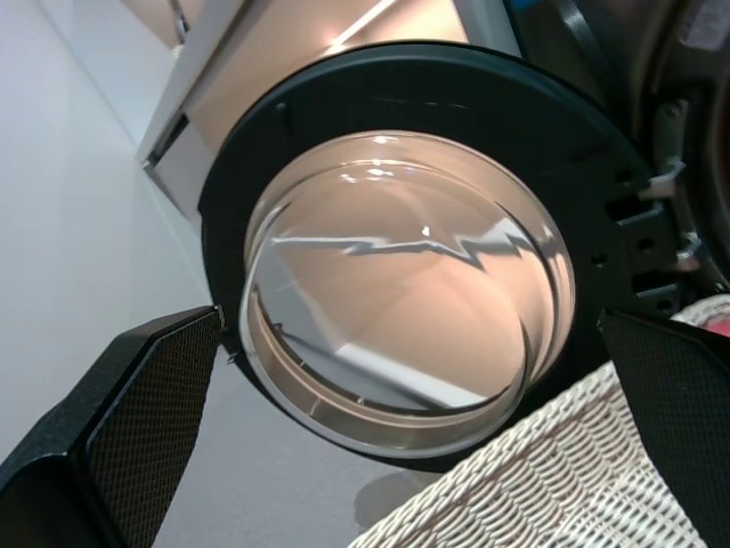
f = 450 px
Give me the depth of the point at column 293, row 303. In mm, please. Leave out the unit.
=> 397
Tell me the distance between the point at column 519, row 45 and the point at column 706, row 309. In mm, please. Leave out the unit.
=> 242
depth of the point at column 519, row 45
In mm, please. Leave out the unit.
=> 341
Give the depth of the point at column 144, row 104 relative to the camera. In mm, please. Leave out the unit.
=> 1471
